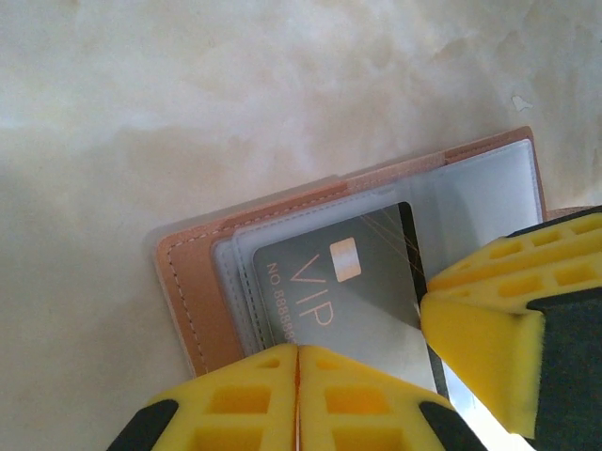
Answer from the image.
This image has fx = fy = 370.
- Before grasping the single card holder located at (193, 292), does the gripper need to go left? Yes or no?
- yes
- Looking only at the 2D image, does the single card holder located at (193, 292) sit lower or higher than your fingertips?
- higher
